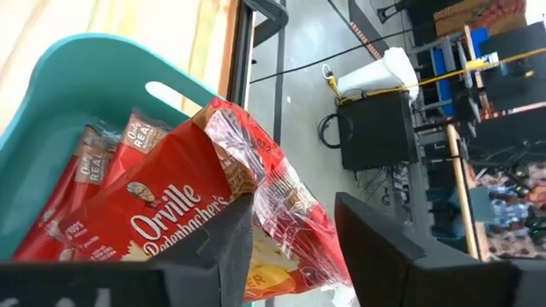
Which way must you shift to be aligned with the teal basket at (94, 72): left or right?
Should be left.
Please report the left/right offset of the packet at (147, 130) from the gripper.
Roughly 4.2 inches to the left for the packet at (147, 130).
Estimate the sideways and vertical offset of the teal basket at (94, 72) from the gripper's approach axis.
In the gripper's frame, pointing the fingers straight at the teal basket at (94, 72) calls for a shift of 5.4 inches to the left and 1.7 inches up.
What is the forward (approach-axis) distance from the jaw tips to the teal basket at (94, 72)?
The teal basket at (94, 72) is 4.3 inches ahead.
